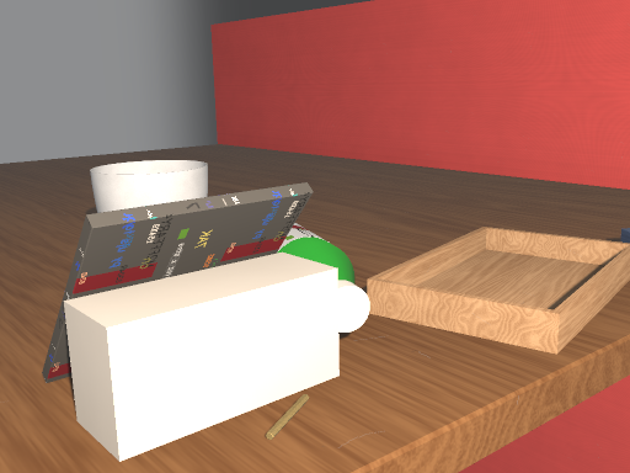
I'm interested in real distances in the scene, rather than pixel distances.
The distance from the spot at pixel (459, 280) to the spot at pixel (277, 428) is 267 millimetres.
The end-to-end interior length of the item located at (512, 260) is 196 millimetres.
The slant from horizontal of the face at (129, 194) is 86 degrees.
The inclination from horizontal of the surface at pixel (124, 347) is 90 degrees.
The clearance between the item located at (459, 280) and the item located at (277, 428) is 134 millimetres.
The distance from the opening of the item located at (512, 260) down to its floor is 21 millimetres.
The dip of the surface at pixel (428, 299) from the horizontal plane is 90 degrees.
